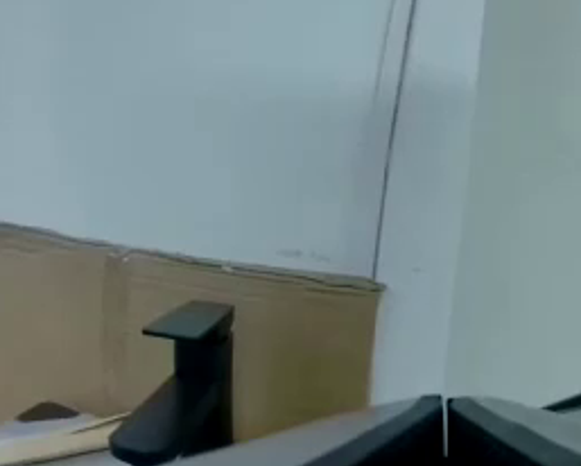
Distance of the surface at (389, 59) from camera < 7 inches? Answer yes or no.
No
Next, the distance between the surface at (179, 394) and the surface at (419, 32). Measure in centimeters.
47.0
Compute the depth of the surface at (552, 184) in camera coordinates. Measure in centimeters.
53.2
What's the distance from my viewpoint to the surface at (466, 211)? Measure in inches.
22.0
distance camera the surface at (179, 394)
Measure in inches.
10.9
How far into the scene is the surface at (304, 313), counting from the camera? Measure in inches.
15.2
